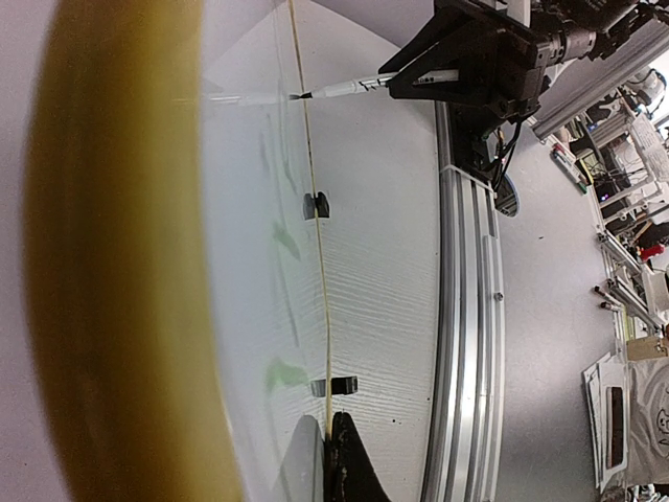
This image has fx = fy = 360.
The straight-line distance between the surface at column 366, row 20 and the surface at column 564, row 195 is 53.1 centimeters.
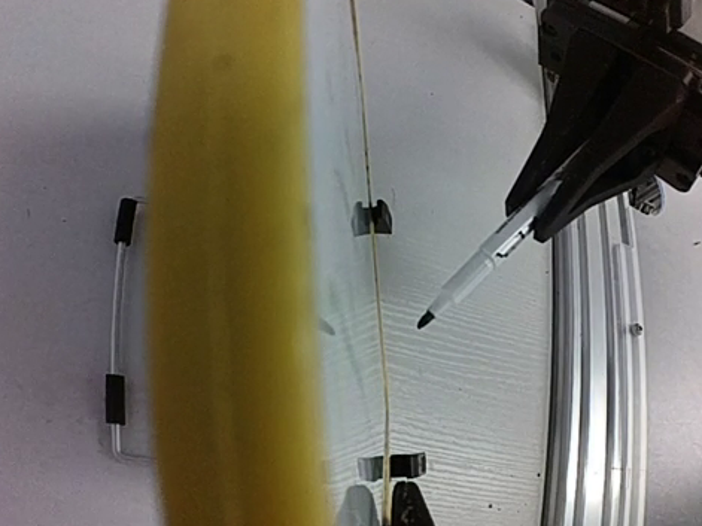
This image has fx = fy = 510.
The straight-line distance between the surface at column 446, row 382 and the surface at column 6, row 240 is 29.0 centimeters.
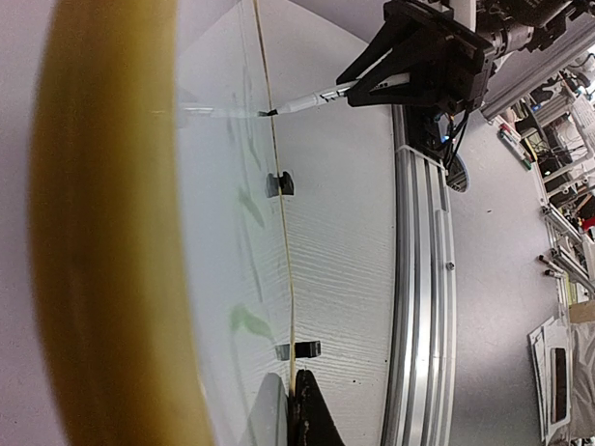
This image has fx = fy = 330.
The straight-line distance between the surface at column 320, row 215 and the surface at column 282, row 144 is 9.2 centimeters.
